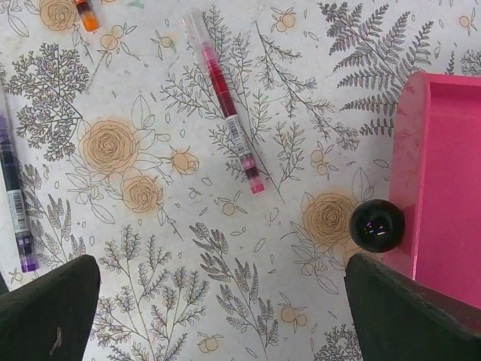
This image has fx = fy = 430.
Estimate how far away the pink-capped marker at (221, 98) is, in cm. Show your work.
Real span ≈ 14.3 cm
Endpoints: (190, 11), (256, 193)
Span in the image = √((256 - 190)² + (193 - 11)²) = 194 px
Distance = focal length · real span / span in the image = 430 · 14.3 / 194 = 31.7 cm
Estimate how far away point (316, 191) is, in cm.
32.4
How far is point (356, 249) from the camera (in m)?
0.324
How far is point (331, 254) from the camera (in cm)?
32.3
